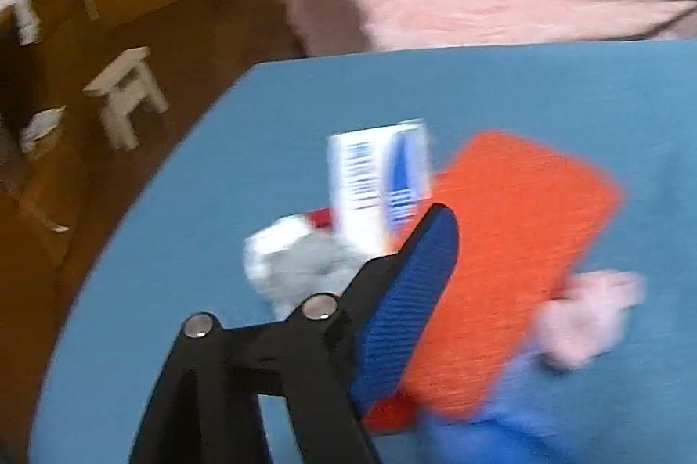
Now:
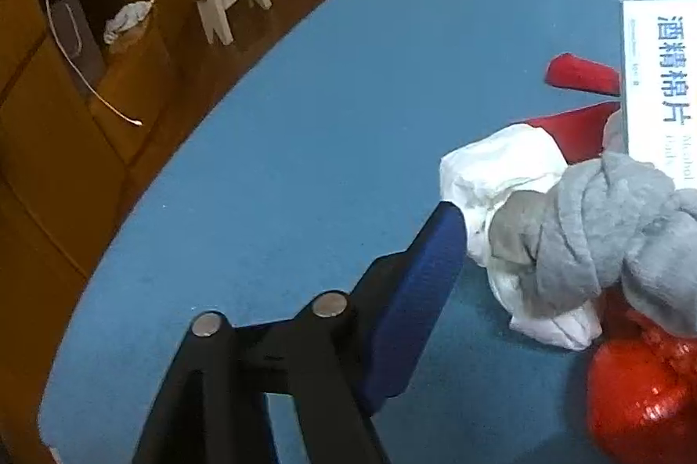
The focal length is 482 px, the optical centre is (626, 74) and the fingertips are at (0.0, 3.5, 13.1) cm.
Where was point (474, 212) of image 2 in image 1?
[257, 267]
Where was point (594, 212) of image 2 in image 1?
[298, 262]
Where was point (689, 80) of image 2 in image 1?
[376, 181]
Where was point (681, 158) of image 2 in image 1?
[367, 231]
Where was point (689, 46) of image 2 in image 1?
[375, 160]
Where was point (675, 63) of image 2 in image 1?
[365, 172]
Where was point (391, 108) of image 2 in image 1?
[238, 210]
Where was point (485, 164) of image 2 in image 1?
[264, 241]
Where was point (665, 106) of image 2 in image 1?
[356, 200]
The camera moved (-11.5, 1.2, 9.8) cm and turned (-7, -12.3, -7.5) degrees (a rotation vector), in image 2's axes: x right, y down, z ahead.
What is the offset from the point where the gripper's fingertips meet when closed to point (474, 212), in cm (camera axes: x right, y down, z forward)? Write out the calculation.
Same point in image 1: (257, 267)
Lens distortion: too large to triangulate
Estimated depth: about 15.0 cm
Right of the camera: about -5.1 cm
Down from the camera: about 4.6 cm
From the fingertips = (right, down, depth) - fingertips = (-5.1, 4.6, 15.0) - (0.0, 3.5, 13.1) = (-5.1, 1.1, 1.9) cm
Between the fingers? no
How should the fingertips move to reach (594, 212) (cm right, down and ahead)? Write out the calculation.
Same point in image 1: (298, 262)
Lens distortion: too large to triangulate
Estimated depth: about 11.9 cm
Right of the camera = (x - centre x) * depth / focal length = (594 - 626) * 11.9 / 482 = -0.8 cm
Down from the camera = (y - centre y) * depth / focal length = (212 - 74) * 11.9 / 482 = 3.4 cm
From the fingertips = (right, down, depth) - fingertips = (-0.8, 3.4, 11.9) - (0.0, 3.5, 13.1) = (-0.8, -0.1, -1.2) cm
Between the fingers? yes
